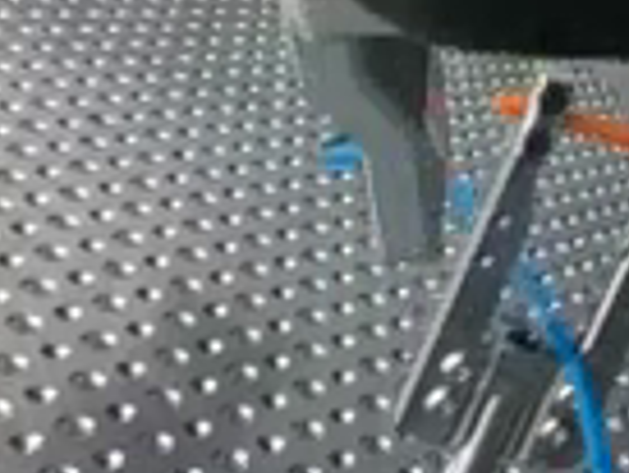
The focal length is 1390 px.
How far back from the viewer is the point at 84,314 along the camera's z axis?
1.374 feet

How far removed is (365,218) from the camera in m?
0.526

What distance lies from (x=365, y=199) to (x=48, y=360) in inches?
6.81

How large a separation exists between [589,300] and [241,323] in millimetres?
151

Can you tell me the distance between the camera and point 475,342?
21.7 centimetres

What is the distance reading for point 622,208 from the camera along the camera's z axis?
2.006ft

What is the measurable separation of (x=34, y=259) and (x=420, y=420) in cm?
23.6

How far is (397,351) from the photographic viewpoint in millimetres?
450

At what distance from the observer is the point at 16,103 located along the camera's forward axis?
0.524m

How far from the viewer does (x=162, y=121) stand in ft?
1.787

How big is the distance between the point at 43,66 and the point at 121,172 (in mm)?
79

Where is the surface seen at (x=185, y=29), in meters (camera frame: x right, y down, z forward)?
(-0.056, -0.092, 0.638)

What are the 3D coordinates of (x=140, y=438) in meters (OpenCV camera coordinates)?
(-0.044, 0.052, 0.379)

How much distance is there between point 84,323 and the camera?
1.359 ft

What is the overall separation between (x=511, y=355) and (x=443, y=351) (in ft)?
0.035

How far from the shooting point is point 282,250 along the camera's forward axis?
0.485 meters

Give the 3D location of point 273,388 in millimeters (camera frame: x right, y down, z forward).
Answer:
(-11, 43, 413)
